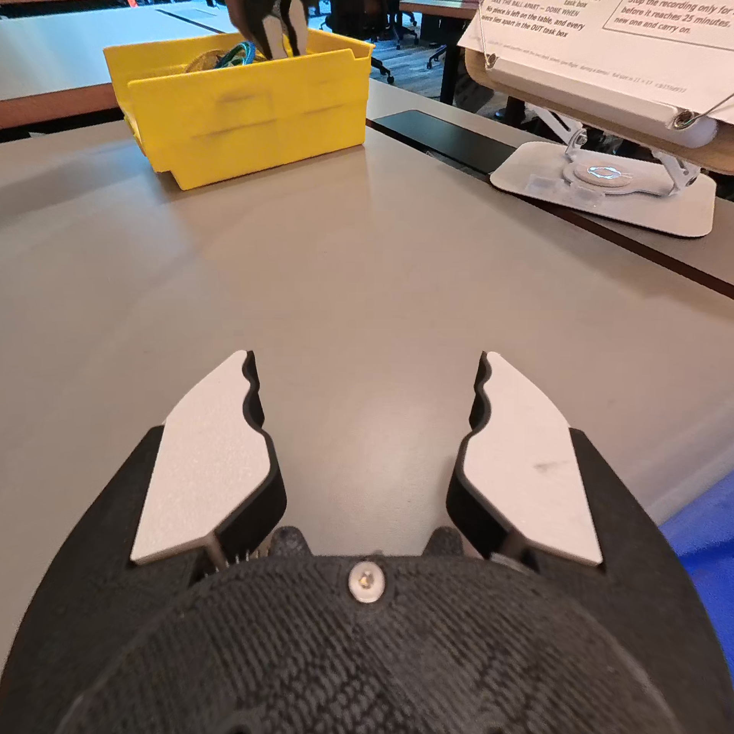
Say how much deeper point (199, 158) sits than point (136, 82).
A: 48.2 cm
B: 7.2 cm
C: 25.6 cm
D: 13.6 cm
Answer: B
Point (627, 435) — depth?
A: 53.3 cm
B: 90.4 cm
C: 18.5 cm
D: 31.4 cm
Answer: C
Depth reading at point (517, 231)?
A: 19.5 cm
B: 12.0 cm
C: 31.7 cm
D: 7.3 cm
Answer: C
depth from camera for point (507, 586)
A: 5.0 cm
B: 10.8 cm
C: 23.4 cm
Answer: A
What's the distance to point (437, 342) from the camera position?
A: 40.8 cm
B: 23.1 cm
Answer: B
how far is point (437, 342) from point (246, 451) in real life
A: 11.4 cm
B: 17.9 cm
Answer: B
